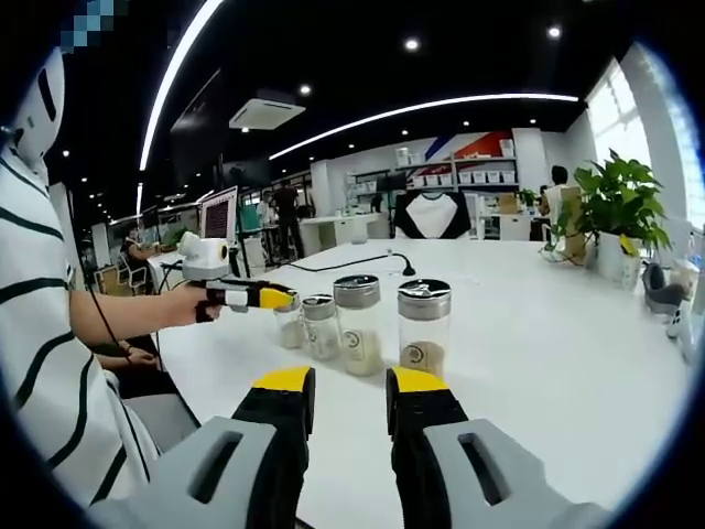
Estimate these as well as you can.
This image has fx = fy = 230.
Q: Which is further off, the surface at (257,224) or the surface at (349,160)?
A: The surface at (349,160).
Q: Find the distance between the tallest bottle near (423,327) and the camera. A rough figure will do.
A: Approx. 0.2 metres.
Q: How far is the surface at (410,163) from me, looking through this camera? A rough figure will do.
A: Approx. 4.9 metres.
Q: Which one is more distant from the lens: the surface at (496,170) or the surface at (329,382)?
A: The surface at (496,170).
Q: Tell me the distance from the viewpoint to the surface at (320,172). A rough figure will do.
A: Approx. 5.5 metres.
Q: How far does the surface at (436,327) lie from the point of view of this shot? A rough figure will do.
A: Approx. 0.2 metres.
